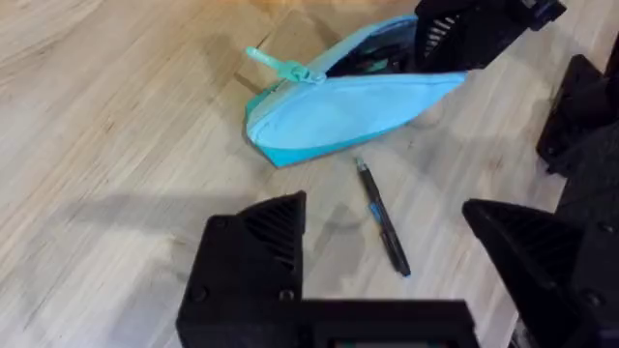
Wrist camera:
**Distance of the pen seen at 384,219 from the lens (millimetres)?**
It's roughly 391 mm from the lens.

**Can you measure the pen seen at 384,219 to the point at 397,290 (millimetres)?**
Around 79 mm, point to point.

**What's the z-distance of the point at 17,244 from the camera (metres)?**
0.29 m or so.

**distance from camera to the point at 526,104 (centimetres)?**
Around 51 cm.

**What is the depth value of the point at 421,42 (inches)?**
It's about 14 in away.

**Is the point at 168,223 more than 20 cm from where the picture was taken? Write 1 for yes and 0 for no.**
1

